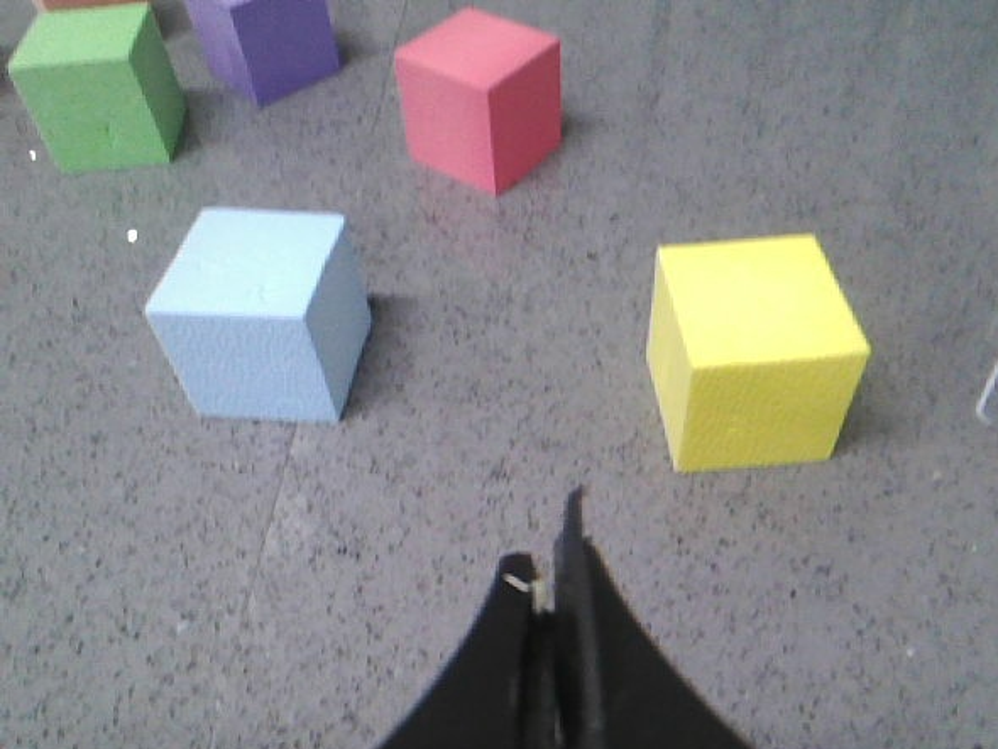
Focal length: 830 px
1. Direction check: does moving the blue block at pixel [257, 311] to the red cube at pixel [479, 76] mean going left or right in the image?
right
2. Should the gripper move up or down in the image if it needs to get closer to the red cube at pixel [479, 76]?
up
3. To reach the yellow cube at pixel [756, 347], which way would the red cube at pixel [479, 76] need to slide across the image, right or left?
right
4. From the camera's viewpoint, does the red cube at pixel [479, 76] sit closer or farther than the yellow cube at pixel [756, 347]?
farther
